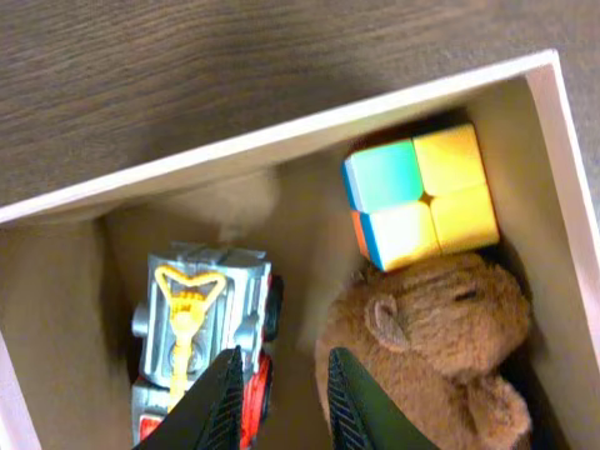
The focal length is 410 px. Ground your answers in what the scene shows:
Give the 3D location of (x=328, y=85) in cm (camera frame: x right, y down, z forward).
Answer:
(1.5, -7.3, 21.3)

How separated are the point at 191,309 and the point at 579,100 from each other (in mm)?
218

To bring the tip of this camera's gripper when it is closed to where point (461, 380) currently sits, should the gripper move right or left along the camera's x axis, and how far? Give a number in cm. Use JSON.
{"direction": "right", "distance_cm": 6.2}

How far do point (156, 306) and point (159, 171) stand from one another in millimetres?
54

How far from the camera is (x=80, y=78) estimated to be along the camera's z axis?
0.214 metres

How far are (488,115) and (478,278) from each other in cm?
5.9

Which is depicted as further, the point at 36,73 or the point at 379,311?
the point at 36,73

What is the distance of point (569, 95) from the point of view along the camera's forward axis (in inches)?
8.37

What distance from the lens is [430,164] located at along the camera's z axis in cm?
16.1

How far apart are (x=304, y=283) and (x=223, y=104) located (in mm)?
105

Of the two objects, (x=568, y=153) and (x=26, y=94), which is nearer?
(x=568, y=153)

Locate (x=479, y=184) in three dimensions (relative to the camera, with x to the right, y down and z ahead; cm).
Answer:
(7.0, -1.6, 16.0)

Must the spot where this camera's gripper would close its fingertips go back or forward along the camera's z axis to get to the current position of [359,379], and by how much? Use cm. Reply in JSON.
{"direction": "back", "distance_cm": 2.0}

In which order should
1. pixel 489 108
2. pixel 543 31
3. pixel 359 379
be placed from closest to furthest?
pixel 359 379 < pixel 489 108 < pixel 543 31

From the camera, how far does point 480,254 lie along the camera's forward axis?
163 millimetres

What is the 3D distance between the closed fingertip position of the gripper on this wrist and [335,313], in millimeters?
73

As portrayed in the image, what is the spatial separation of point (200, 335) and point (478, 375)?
0.100 metres

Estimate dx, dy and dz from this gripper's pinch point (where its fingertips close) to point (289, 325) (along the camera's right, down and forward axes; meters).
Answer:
(-0.002, 0.021, 0.125)

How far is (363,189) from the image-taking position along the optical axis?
0.163 meters

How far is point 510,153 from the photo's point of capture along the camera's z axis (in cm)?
13.9

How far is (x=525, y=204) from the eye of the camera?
13.7cm

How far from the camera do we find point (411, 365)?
0.484ft

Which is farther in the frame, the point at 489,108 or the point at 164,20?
the point at 164,20

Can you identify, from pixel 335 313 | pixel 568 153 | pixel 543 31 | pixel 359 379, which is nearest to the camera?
pixel 359 379

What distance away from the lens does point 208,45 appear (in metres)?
0.212

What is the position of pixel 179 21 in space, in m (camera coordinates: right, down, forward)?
(-0.064, -0.107, 0.212)

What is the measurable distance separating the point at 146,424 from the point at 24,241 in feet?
0.272
